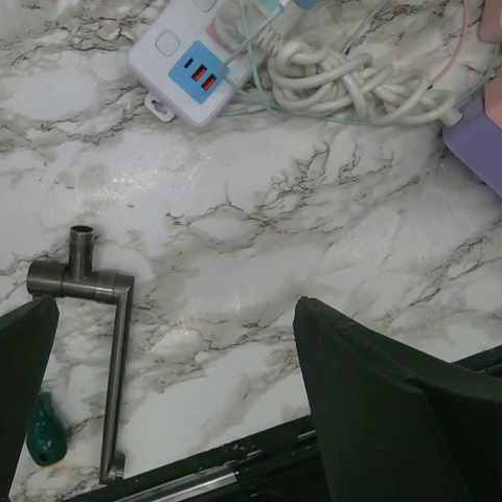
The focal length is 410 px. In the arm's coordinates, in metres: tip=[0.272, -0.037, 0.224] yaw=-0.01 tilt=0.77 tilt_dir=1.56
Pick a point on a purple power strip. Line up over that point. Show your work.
Purple power strip: at (476, 140)
Spot straight below the gripper: (186, 252)
Offset right in the picture ≈ 0.212 m
Offset up in the picture ≈ 0.087 m
Picture right, in the arm's axes = (cos(yaw), sin(yaw)) = (cos(-0.01), sin(-0.01)) = (1.000, -0.010)
Picture up, in the arm's axes = (-sin(yaw), cos(yaw)) = (0.010, 1.000)
Move = offset right × picture right + offset up × picture up = 0.212 × (1.000, -0.010) + 0.087 × (0.010, 1.000) = (0.213, 0.085) m
Goal = tip + move = (0.272, -0.037) + (0.213, 0.085) = (0.485, 0.048) m
Distance to move = √(0.213² + 0.085²) = 0.229 m
Lined up to begin with (within 0.02 m)? 0.229 ≥ 0.02, so no
